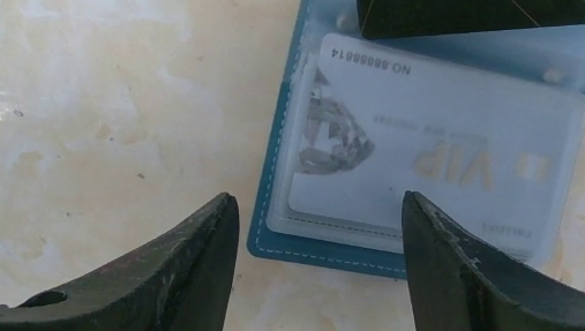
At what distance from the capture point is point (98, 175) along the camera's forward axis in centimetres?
16.4

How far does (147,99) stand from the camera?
15.7cm

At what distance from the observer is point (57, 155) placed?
16.1 centimetres

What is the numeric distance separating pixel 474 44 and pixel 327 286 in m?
0.098

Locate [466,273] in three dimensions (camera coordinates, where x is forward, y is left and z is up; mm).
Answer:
(87, -31, -19)

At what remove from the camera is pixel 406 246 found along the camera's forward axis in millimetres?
141

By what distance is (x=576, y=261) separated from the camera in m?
0.186

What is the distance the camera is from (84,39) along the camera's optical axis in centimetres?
15.0

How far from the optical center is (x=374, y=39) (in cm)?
14.4

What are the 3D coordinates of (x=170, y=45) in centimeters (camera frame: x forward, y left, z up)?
(15.2, 3.7, 3.6)

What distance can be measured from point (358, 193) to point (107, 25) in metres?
0.090

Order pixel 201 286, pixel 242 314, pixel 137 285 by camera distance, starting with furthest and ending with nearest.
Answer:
pixel 242 314 → pixel 201 286 → pixel 137 285

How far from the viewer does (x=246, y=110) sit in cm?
16.0

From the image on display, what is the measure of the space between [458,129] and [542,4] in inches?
1.77

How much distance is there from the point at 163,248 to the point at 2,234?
9.3cm

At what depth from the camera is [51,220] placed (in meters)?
0.167

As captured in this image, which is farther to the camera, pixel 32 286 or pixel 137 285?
pixel 32 286

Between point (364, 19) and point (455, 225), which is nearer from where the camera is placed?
point (455, 225)

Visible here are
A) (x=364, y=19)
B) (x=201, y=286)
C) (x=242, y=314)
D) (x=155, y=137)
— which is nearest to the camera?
(x=201, y=286)

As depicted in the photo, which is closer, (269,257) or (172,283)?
(172,283)

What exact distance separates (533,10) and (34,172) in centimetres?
15.4

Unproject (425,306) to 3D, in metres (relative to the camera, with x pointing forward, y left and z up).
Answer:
(0.114, -0.031, -0.032)
